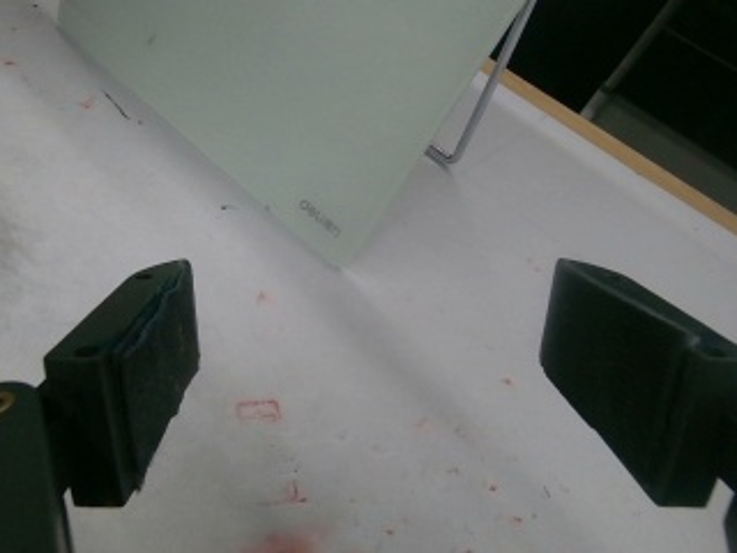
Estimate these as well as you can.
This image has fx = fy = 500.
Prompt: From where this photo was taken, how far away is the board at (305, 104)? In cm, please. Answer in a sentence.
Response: It's about 20.1 centimetres away.

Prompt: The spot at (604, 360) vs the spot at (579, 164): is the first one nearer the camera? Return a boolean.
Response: True

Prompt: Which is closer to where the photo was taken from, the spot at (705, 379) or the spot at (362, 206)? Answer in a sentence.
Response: The spot at (705, 379) is nearer the lens.

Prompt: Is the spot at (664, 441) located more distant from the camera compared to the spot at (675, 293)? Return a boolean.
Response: False

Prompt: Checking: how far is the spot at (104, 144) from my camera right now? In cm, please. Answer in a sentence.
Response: The camera is 21.0 centimetres from the spot at (104, 144).

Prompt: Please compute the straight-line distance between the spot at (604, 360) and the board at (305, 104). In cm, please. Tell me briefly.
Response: Around 15.5 centimetres.

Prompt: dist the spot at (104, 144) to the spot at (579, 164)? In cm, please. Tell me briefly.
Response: 30.8 centimetres

